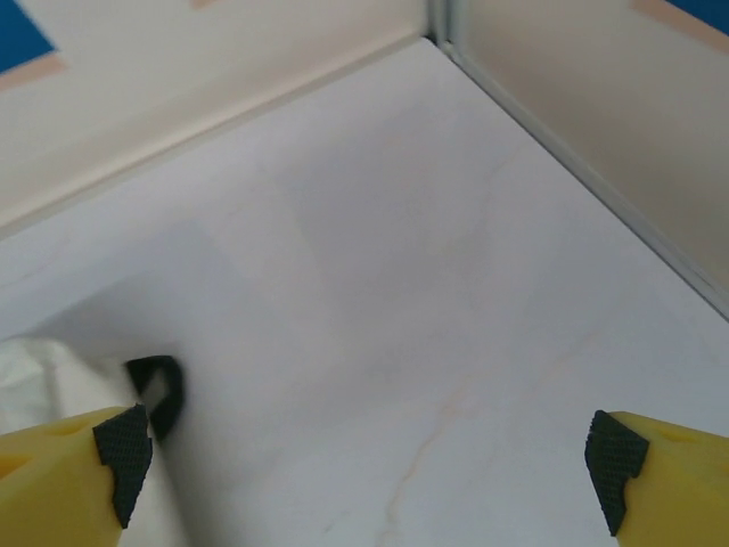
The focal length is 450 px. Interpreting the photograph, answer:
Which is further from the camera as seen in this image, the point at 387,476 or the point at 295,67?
the point at 295,67

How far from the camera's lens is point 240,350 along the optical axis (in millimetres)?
365

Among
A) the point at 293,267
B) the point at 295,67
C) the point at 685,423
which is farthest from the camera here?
the point at 295,67

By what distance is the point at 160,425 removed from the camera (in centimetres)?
33.5

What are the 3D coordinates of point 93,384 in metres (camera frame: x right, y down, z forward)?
(-0.180, 0.076, 0.298)

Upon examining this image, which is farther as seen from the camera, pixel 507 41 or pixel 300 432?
pixel 507 41

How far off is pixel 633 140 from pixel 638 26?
0.293ft

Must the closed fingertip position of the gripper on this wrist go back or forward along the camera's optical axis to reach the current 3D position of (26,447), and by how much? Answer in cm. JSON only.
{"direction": "back", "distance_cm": 2.1}

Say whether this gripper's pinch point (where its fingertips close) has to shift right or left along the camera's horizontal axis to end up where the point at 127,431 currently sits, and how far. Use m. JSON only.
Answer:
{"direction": "left", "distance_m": 0.048}

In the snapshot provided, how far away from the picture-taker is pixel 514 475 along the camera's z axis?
28.7 centimetres

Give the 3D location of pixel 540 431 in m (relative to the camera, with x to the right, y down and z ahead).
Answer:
(0.120, 0.107, 0.297)

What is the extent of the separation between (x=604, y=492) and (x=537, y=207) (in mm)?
328

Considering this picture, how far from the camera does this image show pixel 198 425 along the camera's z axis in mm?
339

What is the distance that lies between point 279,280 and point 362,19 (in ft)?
1.068

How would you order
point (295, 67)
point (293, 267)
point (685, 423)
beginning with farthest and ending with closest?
point (295, 67) > point (293, 267) > point (685, 423)

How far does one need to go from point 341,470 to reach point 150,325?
21.1cm

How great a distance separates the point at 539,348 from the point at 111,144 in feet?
1.576

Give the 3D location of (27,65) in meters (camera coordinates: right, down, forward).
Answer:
(-0.303, -0.188, 0.403)

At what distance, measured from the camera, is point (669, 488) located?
71 millimetres

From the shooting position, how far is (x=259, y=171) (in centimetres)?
46.3

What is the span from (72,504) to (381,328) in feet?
0.947

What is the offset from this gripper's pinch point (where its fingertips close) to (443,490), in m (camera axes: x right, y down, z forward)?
(0.053, 0.109, 0.196)

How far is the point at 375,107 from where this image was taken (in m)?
0.481

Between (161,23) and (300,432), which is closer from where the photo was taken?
(300,432)

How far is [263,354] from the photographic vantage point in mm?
359

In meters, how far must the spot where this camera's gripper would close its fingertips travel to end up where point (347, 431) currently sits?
0.239

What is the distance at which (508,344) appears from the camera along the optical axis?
0.330m
